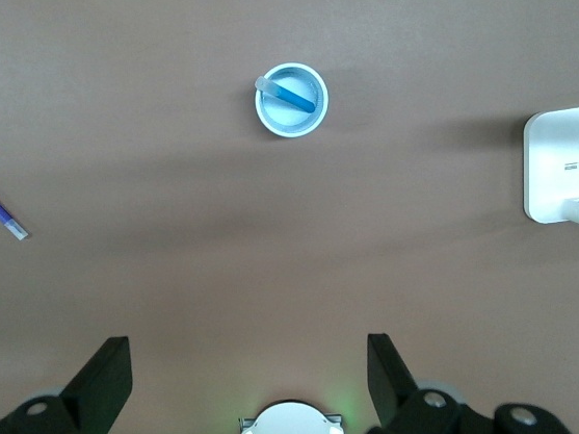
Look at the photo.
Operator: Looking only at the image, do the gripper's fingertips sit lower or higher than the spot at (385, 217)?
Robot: lower
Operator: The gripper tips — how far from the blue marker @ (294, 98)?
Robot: 44.4cm
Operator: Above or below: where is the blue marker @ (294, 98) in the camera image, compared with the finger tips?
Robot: above
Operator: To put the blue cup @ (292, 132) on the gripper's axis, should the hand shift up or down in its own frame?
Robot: up
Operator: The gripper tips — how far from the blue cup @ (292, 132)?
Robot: 37.4cm
